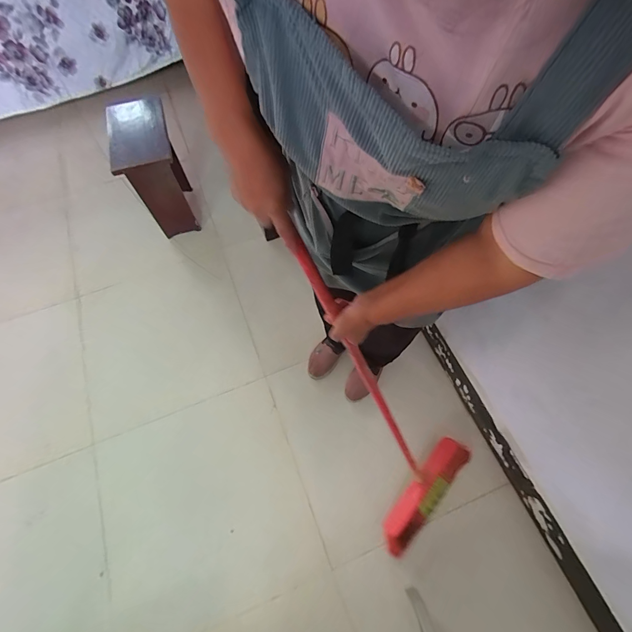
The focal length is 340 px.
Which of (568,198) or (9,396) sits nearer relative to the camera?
(568,198)

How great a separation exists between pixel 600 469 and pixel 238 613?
0.915m

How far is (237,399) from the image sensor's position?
110.5 cm

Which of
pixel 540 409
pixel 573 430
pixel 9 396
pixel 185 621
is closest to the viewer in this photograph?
pixel 573 430

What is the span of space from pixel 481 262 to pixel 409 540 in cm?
89.5

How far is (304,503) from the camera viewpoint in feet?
3.259

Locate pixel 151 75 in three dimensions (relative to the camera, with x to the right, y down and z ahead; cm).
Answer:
(-76.5, -112.3, 157.4)

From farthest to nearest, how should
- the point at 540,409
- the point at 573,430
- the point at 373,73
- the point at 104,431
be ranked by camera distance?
the point at 104,431 > the point at 540,409 > the point at 573,430 > the point at 373,73

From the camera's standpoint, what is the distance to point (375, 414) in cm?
110.0

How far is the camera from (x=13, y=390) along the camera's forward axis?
128.9 centimetres

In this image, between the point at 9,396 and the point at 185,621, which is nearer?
the point at 185,621

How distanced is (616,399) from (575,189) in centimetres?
57.5

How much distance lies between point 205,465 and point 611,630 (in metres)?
1.090

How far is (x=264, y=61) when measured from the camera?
26.8 centimetres

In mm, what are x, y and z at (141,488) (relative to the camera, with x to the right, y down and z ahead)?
(-524, 520, 1015)

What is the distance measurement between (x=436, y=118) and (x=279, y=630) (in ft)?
3.733

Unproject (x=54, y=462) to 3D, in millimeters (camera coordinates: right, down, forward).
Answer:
(-824, 461, 1064)

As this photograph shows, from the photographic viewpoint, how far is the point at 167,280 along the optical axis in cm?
133.2

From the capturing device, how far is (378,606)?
884mm

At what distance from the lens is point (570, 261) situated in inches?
11.36

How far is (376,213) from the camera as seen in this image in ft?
1.194

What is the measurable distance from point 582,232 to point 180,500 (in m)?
1.119

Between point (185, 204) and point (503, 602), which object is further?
point (185, 204)
